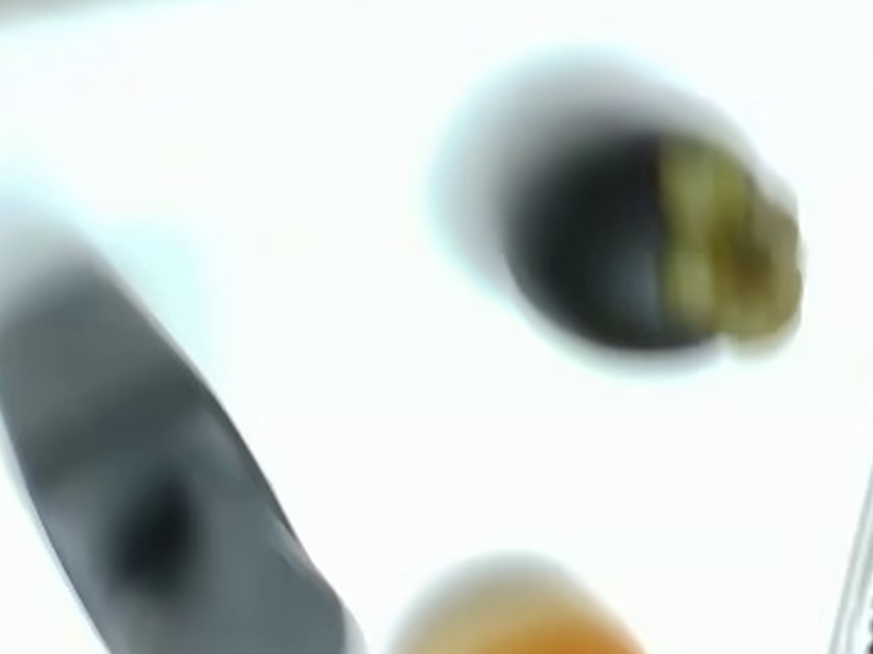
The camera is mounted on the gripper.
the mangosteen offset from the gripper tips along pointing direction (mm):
182
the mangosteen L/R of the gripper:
right
